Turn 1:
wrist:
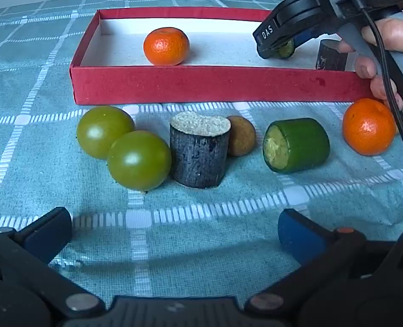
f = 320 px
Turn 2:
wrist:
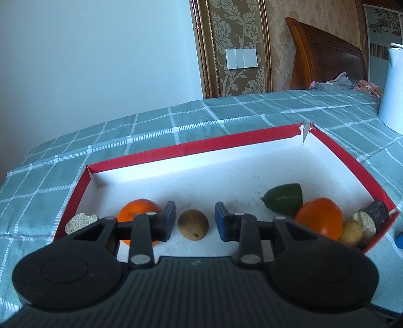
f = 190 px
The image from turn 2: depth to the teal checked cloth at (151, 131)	376 mm
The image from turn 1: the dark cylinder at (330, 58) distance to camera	288 mm
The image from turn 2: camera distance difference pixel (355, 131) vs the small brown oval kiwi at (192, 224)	140 mm
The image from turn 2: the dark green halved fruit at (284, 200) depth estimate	154 mm
